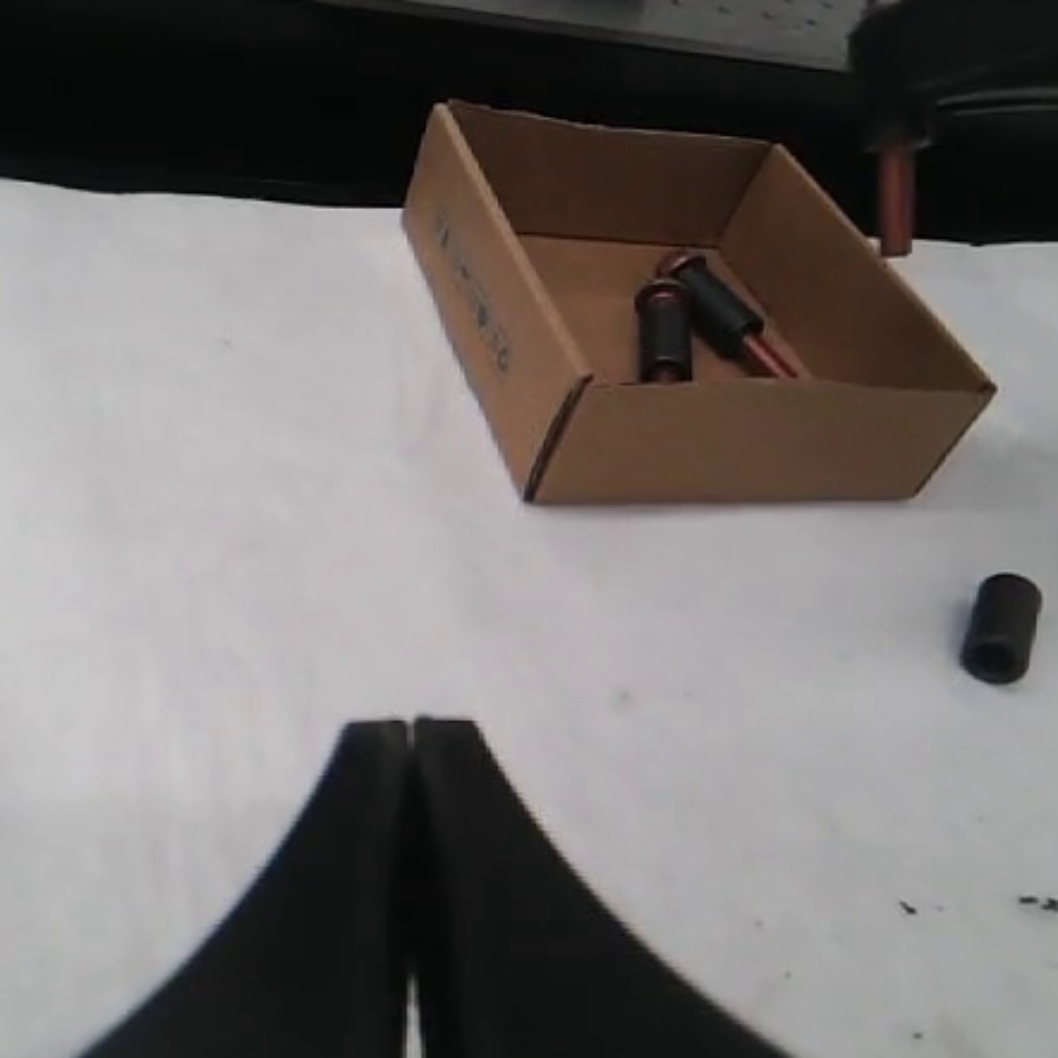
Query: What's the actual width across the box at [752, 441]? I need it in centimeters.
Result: Something like 18.4 cm.
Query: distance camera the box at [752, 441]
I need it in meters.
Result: Depth: 0.369 m.
